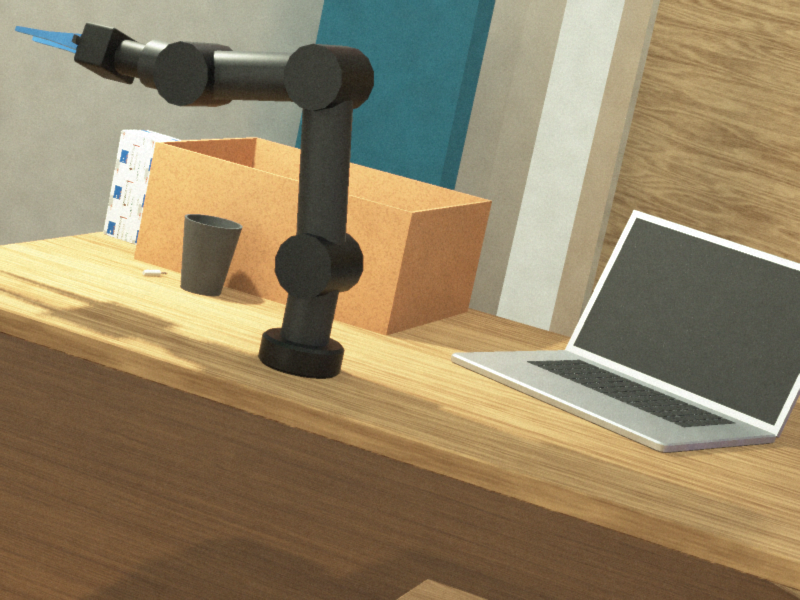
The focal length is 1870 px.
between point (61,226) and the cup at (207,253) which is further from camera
point (61,226)
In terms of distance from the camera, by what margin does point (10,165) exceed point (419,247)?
2.84m
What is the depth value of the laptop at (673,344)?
2.50m
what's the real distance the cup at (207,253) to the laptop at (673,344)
0.63m
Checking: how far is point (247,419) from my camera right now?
4.54m
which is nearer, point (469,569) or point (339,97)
point (339,97)
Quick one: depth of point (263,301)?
2.55m
